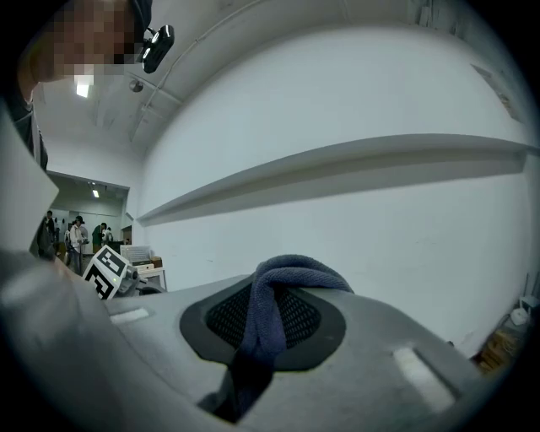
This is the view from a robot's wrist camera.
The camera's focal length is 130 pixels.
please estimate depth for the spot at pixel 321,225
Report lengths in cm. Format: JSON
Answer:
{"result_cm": 55.2}
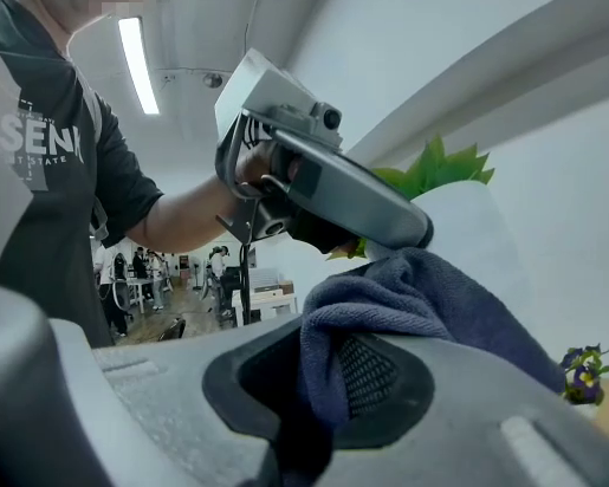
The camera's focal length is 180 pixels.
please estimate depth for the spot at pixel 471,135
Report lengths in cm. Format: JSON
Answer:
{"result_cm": 29.6}
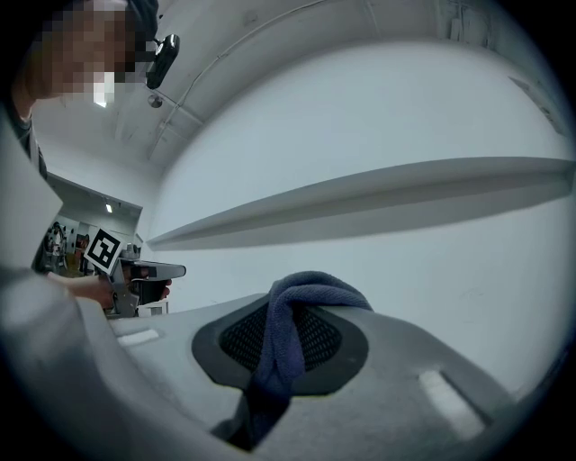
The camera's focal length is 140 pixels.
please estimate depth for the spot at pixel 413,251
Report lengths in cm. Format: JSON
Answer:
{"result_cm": 35.3}
